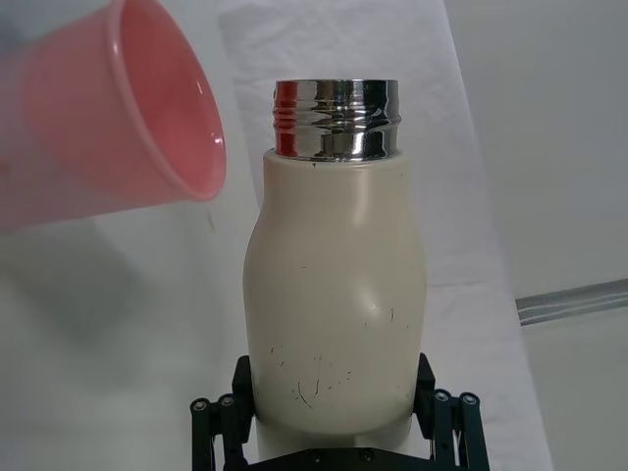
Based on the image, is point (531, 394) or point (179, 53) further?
point (531, 394)

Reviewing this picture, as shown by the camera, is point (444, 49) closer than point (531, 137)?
Yes

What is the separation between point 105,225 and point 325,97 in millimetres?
155

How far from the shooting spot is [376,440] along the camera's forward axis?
0.141 metres

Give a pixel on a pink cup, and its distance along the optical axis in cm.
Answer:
(129,128), 10.0 cm

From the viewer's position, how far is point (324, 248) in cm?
11.5

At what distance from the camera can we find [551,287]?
29.44 inches

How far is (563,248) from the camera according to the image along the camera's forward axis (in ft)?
2.449

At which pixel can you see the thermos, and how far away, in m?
(334,294), 0.117 m

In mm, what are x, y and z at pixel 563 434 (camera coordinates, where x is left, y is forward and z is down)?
(-480, 746, 376)

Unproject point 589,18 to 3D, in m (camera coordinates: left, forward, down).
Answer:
(-0.497, 0.703, -0.410)

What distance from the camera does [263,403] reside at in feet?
0.471

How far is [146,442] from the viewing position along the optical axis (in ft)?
0.655

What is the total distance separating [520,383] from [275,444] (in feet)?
1.612

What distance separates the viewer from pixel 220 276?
0.335m

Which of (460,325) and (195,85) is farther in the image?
(460,325)

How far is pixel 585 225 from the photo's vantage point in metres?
0.741

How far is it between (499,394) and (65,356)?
535 millimetres

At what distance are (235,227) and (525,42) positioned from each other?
0.678 m
